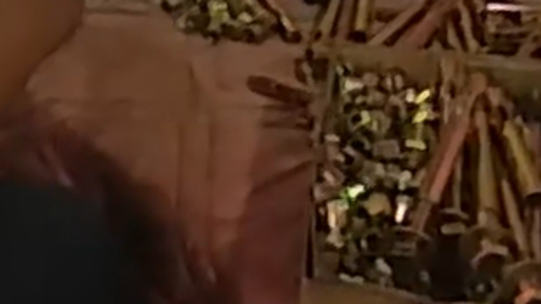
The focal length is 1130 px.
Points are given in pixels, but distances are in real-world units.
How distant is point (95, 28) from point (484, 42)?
256mm

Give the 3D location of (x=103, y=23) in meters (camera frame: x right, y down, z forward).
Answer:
(-0.113, -0.087, 0.760)

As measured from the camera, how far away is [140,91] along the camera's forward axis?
709 mm

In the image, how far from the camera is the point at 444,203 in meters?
0.538

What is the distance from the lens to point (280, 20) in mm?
765

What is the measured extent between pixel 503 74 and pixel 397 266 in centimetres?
15.8

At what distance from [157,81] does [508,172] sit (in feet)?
0.833

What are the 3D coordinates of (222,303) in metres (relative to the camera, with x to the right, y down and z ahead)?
(-0.026, 0.079, 0.601)

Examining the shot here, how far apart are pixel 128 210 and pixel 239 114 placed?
9.5 centimetres

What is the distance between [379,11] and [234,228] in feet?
0.804

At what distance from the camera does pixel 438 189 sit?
534 millimetres

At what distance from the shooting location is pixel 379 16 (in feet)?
2.612

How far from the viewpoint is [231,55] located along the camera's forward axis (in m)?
0.744

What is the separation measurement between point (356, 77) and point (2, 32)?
194 millimetres

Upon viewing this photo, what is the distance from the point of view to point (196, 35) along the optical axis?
75.8 cm

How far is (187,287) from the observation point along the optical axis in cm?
62.1

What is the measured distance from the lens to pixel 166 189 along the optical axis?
0.639 meters

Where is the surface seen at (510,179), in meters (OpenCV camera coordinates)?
(0.113, 0.012, 0.549)
